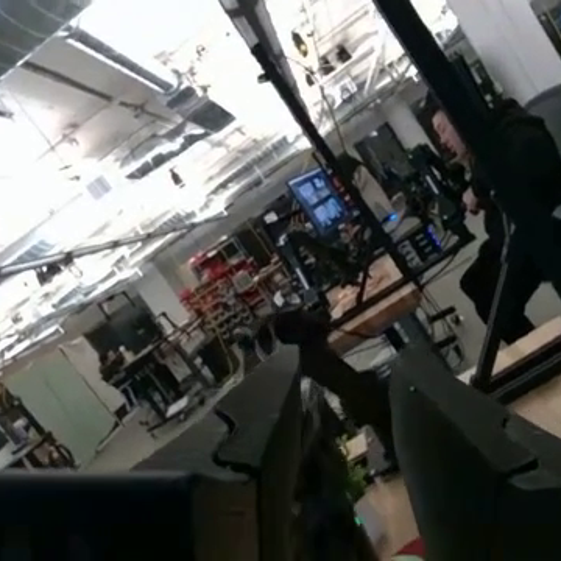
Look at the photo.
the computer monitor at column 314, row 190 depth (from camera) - 326.3 centimeters
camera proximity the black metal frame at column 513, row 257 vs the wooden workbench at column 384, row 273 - the black metal frame
